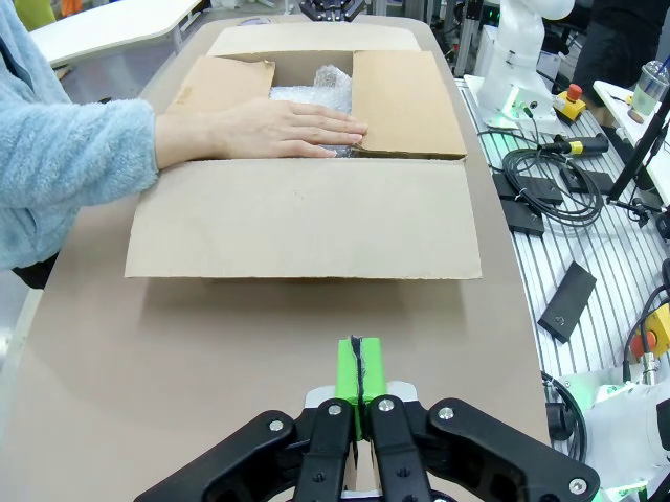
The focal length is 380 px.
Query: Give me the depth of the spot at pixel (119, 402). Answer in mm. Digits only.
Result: 321
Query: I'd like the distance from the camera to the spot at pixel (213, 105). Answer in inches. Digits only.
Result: 17.0
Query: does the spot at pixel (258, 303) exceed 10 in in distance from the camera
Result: Yes.
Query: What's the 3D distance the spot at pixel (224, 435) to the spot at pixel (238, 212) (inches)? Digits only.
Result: 8.1
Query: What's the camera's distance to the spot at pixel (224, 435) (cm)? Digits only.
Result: 31.1
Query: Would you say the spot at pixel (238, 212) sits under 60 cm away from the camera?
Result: Yes.
